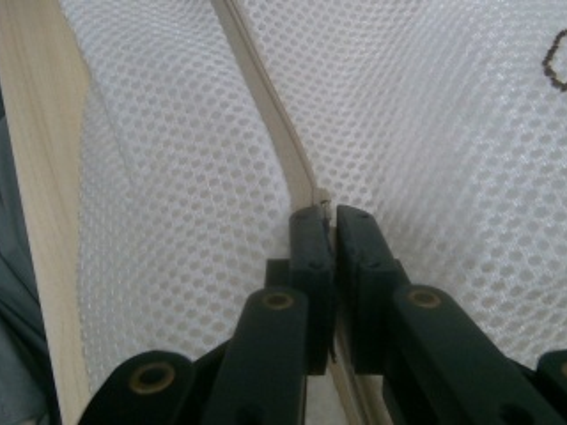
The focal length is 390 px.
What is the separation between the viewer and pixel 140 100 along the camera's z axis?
0.121 metres

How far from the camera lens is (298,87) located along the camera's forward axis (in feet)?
0.453

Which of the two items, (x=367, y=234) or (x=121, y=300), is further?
(x=121, y=300)

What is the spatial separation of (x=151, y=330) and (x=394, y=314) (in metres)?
0.063

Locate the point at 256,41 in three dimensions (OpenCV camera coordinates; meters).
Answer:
(-0.010, -0.065, 0.146)

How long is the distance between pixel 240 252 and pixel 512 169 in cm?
7.2

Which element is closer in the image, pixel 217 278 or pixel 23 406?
pixel 217 278

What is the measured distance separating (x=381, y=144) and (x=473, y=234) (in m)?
0.041

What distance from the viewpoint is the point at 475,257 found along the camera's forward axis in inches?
3.65

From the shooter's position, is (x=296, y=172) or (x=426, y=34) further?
(x=426, y=34)

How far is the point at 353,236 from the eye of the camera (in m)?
0.085

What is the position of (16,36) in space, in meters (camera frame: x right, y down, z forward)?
(-0.126, -0.084, 0.185)

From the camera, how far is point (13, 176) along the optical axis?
22.4 centimetres

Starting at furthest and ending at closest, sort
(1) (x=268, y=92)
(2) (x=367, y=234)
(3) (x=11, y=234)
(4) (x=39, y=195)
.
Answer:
(3) (x=11, y=234) → (4) (x=39, y=195) → (1) (x=268, y=92) → (2) (x=367, y=234)

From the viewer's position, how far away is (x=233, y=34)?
143 millimetres

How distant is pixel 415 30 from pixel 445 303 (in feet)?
0.361

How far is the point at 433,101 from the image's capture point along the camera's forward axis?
11.6cm

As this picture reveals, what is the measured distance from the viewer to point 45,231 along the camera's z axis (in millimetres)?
156

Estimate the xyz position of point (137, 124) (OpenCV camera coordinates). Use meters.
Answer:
(-0.045, -0.027, 0.119)

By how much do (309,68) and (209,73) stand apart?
40 mm

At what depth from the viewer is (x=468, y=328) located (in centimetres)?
6.0

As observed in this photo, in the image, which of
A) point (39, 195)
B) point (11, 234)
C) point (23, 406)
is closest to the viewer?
point (39, 195)

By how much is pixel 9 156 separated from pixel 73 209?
10.8 centimetres
